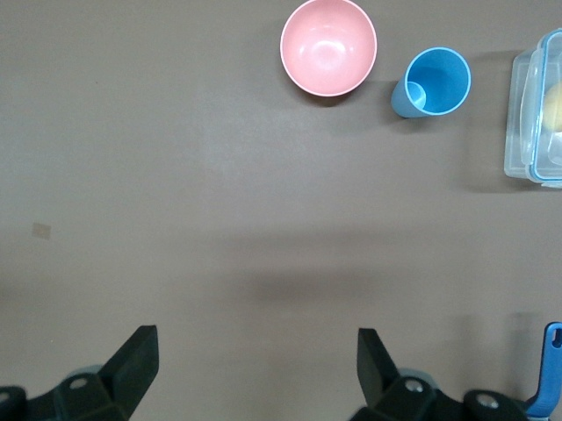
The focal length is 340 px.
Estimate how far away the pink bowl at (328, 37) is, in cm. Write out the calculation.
Physical span ~ 13.5 cm
Edges: (280, 48), (376, 48)
Apparent span = 376 - 280 = 96 px
Depth = focal length * physical span / apparent span = 340 * 13.5 / 96 = 47.8 cm
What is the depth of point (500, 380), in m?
0.580
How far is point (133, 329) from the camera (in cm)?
58.1
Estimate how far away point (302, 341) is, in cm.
57.8
